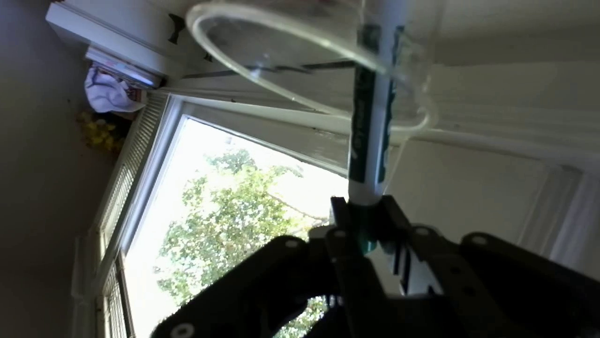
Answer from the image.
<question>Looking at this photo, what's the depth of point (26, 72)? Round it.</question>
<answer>Approximately 1.67 m</answer>
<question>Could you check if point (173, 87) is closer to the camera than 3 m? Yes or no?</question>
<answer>Yes</answer>
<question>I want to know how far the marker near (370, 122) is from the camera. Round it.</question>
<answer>Approximately 0.13 m</answer>
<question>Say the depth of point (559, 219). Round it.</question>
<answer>Approximately 0.22 m</answer>
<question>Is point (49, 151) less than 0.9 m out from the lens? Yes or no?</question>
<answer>No</answer>
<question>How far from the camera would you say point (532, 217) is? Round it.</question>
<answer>Approximately 0.23 m</answer>
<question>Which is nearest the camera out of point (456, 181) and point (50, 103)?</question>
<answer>Point (456, 181)</answer>
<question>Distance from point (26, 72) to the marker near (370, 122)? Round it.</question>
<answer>Approximately 2.10 m</answer>
